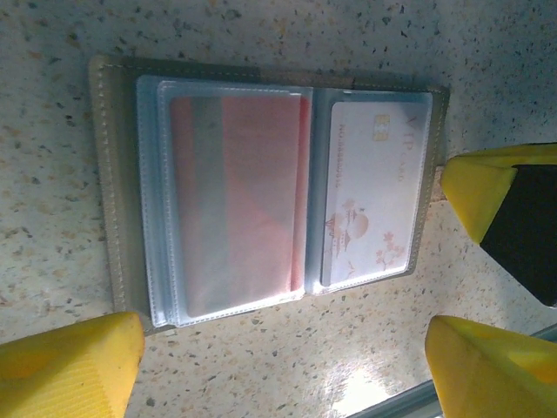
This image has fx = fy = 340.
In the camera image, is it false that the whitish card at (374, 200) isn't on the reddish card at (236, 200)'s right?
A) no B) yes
B)
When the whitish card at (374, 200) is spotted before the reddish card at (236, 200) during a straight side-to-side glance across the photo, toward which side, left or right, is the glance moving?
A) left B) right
A)
